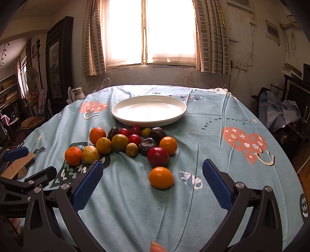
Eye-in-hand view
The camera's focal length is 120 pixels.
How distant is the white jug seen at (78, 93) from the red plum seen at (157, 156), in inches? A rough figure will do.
46 inches
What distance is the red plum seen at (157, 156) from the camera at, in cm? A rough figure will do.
20 centimetres
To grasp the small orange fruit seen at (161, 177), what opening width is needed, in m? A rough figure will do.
0.04 metres
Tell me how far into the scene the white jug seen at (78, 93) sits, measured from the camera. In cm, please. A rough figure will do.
99 centimetres
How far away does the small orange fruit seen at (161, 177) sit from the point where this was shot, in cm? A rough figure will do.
17 centimetres
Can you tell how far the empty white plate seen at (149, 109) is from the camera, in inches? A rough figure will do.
17 inches
